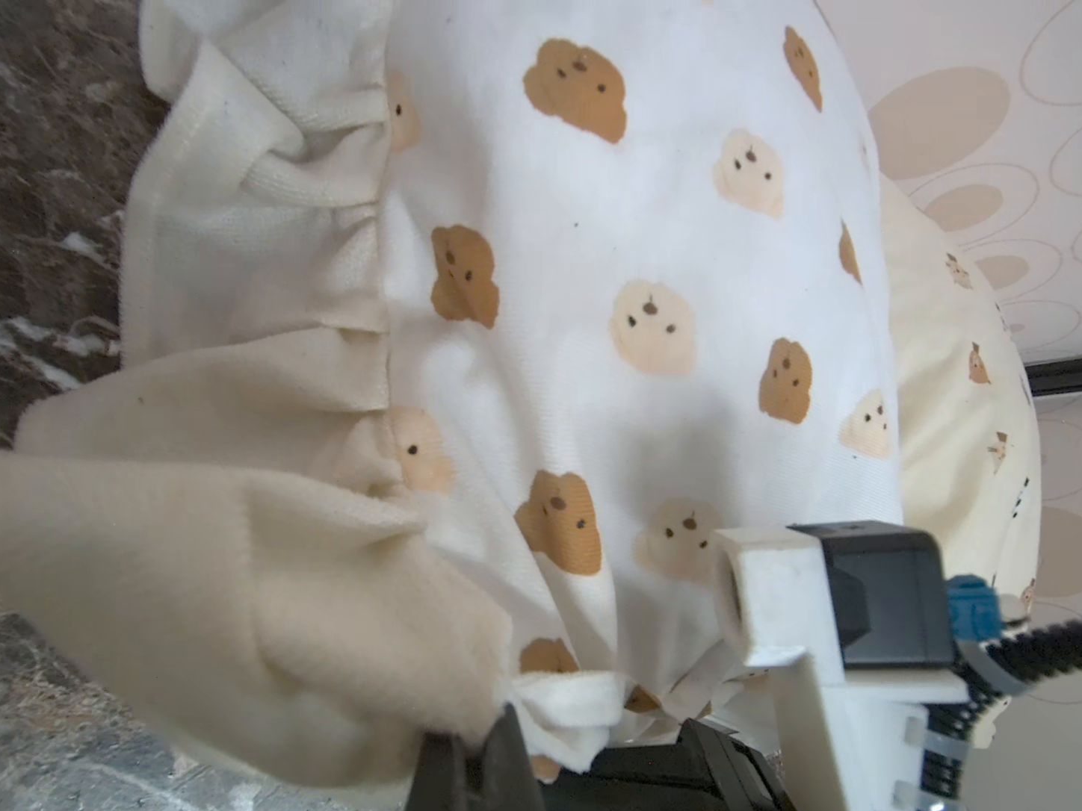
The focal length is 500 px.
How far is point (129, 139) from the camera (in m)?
0.183
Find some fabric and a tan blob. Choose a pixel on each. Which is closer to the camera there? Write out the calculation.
Fabric: at (965, 399), depth ~ 36.0 cm
Tan blob: at (572, 82), depth ~ 15.3 cm
Compare the depths: 15.3 < 36.0
Closer: tan blob
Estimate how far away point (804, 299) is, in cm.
19.5
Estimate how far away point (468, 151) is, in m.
0.146
